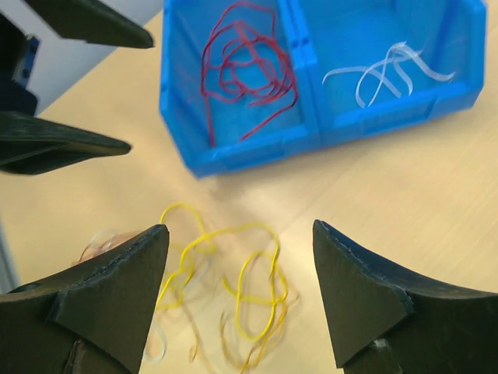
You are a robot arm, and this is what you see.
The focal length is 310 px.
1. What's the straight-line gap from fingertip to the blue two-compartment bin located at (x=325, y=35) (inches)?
About 15.1 in.
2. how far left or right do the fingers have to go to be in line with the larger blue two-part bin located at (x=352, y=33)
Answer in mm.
Right by 146 mm.
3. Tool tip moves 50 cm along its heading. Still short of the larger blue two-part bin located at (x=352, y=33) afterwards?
No.
